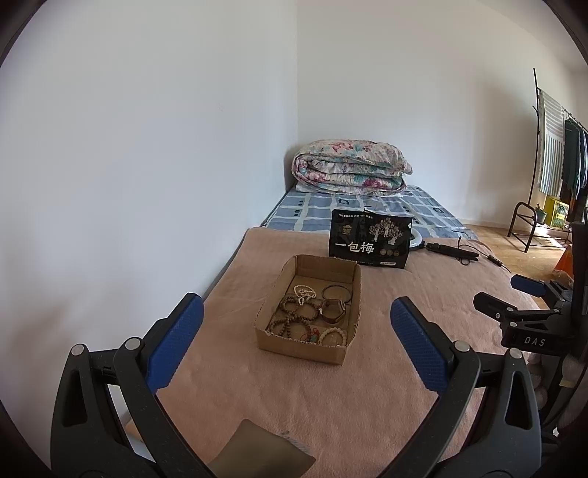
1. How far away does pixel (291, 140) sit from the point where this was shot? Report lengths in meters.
1.429 meters
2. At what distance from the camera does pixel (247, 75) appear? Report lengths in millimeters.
632 millimeters
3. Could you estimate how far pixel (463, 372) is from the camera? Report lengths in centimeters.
5.1 centimeters
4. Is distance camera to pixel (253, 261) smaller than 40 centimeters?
no
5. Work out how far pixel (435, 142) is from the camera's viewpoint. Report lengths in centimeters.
150.5 centimeters
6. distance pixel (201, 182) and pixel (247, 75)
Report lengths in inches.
17.6 inches
